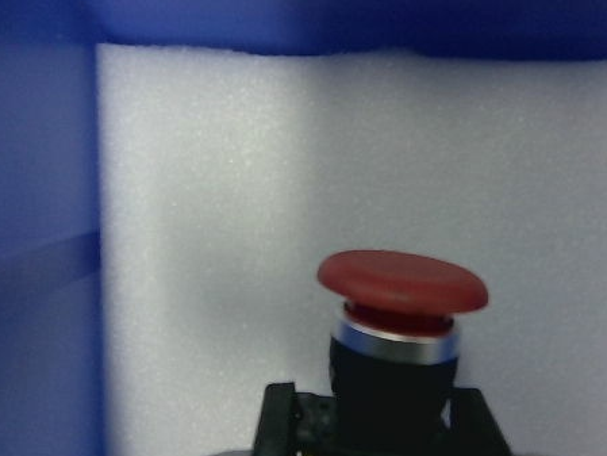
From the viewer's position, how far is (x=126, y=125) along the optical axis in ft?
0.716

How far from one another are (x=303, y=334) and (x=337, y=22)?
4.11 inches

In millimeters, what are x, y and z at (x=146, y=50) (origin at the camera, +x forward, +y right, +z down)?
(218, -55, -62)

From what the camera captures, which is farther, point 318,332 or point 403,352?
point 318,332

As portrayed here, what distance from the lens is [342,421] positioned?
0.147 m

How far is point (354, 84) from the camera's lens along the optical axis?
211mm

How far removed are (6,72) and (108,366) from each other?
0.105 m

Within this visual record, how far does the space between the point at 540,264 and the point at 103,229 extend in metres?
0.151

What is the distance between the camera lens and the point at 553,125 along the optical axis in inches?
8.09

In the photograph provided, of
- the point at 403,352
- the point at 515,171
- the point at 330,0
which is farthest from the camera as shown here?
the point at 515,171

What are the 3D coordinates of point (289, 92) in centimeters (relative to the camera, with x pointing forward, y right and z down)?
(21.3, -0.5, -4.6)

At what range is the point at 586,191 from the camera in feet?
0.681

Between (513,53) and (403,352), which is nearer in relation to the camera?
(403,352)

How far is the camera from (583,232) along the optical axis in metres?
0.210

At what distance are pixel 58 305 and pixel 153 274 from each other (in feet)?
0.108

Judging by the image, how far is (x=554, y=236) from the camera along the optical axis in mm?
211

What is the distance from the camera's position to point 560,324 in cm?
21.4

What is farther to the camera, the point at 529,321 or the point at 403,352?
the point at 529,321

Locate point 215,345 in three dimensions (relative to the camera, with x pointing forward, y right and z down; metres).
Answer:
(0.225, -0.031, 0.041)

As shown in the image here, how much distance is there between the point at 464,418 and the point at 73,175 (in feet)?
0.465

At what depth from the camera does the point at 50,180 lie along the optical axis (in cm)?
19.7

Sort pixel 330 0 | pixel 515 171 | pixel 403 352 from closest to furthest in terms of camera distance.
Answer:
pixel 403 352 < pixel 330 0 < pixel 515 171

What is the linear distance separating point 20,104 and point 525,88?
0.519ft
